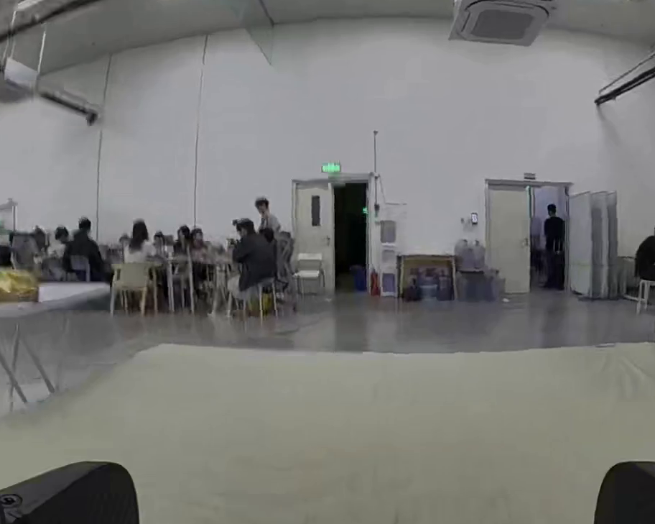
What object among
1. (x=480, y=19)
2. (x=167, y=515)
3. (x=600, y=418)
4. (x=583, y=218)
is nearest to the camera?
(x=167, y=515)

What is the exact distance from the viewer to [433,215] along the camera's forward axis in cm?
707.0

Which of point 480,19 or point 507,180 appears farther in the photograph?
point 507,180

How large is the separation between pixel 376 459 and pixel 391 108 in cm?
724.8

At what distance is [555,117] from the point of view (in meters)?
6.669

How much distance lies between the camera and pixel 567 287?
6727 millimetres

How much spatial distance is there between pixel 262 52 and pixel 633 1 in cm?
693.9

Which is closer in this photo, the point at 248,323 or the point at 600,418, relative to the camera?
the point at 600,418

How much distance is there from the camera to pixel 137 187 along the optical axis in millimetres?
7823

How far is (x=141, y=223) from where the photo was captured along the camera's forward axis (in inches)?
200.08

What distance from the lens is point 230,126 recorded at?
24.653ft

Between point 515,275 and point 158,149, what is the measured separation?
7366mm

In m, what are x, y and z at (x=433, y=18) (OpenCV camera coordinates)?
(1.972, -4.760, 6.874)

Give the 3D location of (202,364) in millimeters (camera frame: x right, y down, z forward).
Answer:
(-413, 333, 1278)

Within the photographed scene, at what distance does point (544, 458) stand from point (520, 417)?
0.200m

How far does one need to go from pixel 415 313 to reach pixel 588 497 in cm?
499.8

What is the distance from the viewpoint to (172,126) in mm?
7682

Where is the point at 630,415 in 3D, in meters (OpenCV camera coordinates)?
(0.672, 0.346, 0.703)

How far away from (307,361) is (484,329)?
3377 millimetres

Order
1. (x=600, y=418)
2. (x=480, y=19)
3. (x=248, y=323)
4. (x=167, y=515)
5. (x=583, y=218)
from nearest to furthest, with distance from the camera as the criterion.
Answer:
(x=167, y=515) → (x=600, y=418) → (x=480, y=19) → (x=248, y=323) → (x=583, y=218)

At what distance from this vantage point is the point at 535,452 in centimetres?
63.1

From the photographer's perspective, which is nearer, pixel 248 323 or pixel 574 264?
pixel 248 323

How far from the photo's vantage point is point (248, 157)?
7487 millimetres
